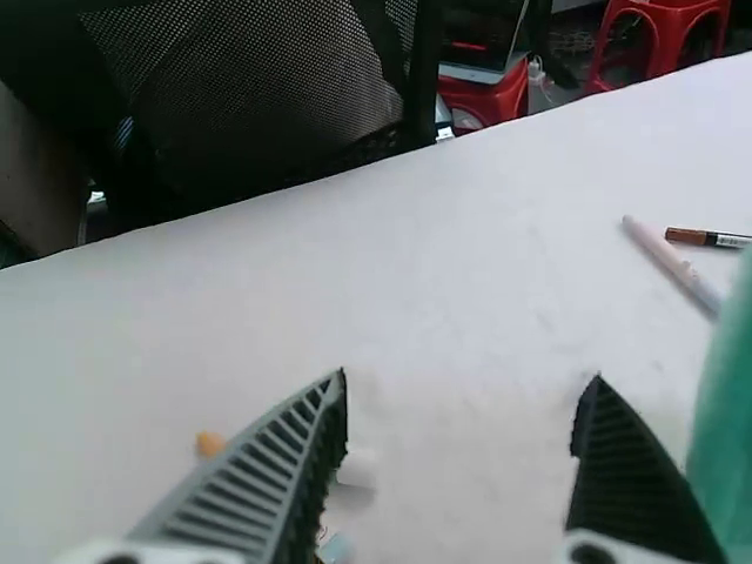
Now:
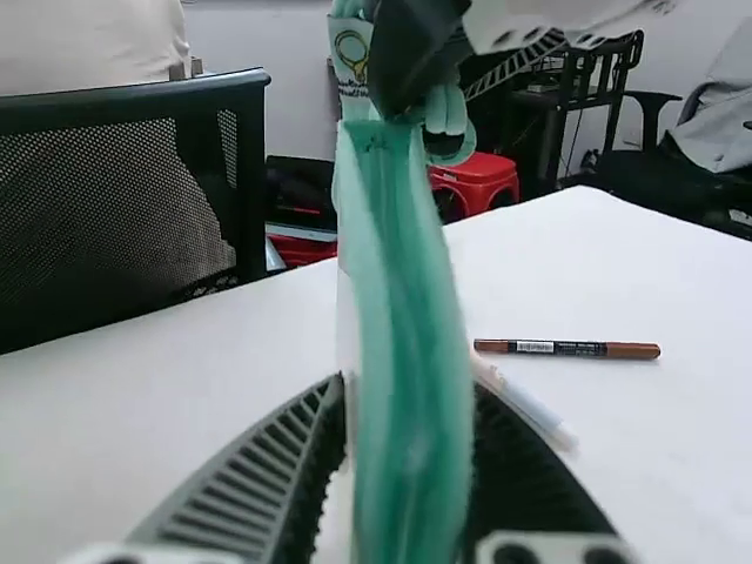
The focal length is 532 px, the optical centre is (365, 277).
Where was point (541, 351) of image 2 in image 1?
[742, 247]
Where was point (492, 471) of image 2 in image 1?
on the gripper
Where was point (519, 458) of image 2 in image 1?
on the gripper
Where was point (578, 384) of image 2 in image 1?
out of view
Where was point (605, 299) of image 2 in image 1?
out of view
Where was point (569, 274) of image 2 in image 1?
out of view
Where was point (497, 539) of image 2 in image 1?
on the gripper
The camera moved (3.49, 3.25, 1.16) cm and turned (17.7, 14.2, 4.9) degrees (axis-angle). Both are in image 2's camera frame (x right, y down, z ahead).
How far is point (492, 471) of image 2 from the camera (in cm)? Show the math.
Same point in image 1: it moves with the camera, so can't triangulate
Estimated depth ≈ 9.2 cm
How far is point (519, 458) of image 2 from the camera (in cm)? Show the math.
Same point in image 1: it moves with the camera, so can't triangulate
Estimated depth ≈ 9.5 cm
